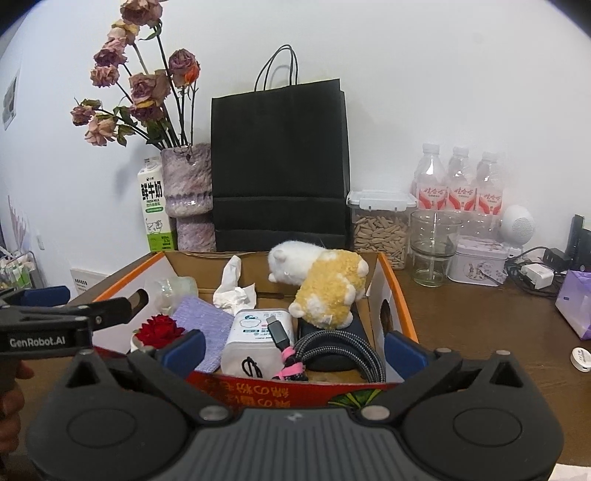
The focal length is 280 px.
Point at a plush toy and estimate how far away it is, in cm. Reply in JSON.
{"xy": [333, 284], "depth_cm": 25.6}
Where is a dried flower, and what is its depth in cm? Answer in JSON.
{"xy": [101, 131], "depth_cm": 40.4}
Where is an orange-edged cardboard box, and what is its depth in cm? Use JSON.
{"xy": [382, 309], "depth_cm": 29.2}
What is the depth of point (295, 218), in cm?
47.9
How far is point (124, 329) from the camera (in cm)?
28.3
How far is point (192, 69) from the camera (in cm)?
32.1
